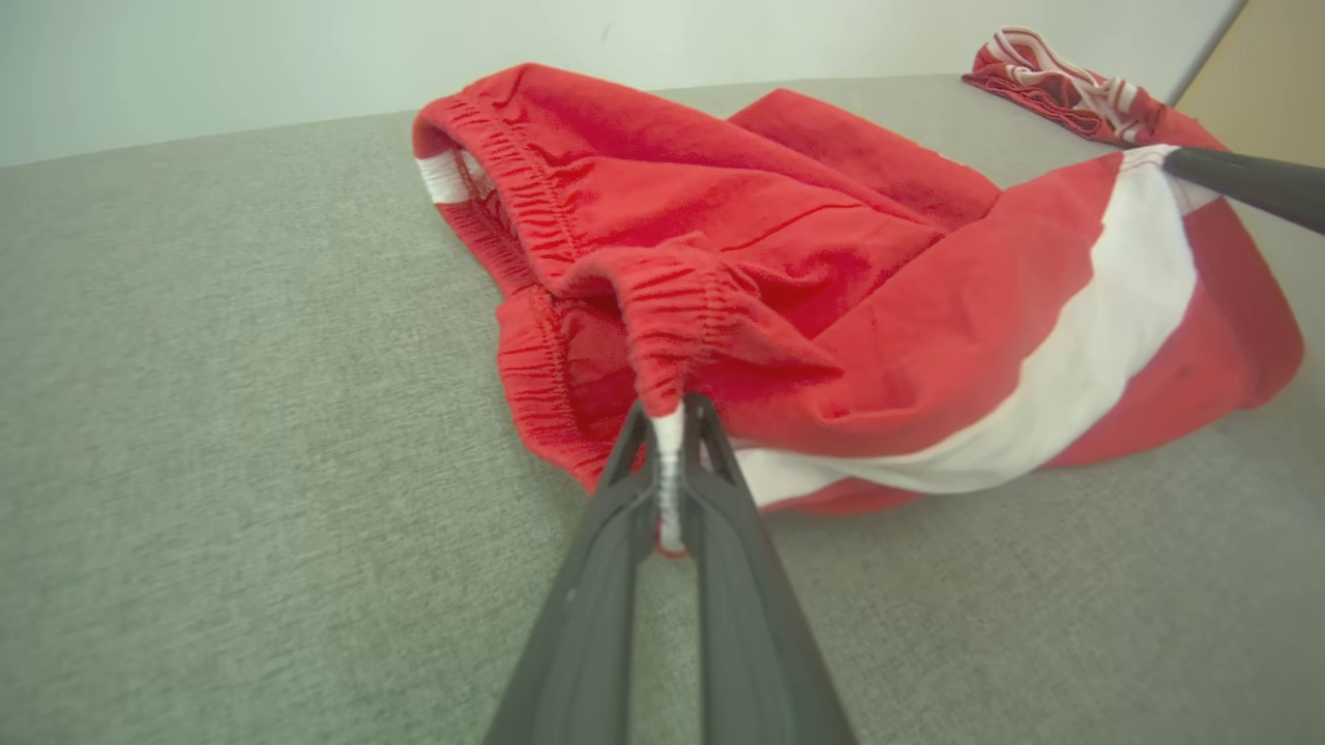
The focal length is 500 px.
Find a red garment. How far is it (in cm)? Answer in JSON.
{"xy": [1097, 105], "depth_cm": 38.3}
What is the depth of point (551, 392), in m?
0.146
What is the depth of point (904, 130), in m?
0.334
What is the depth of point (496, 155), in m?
0.168
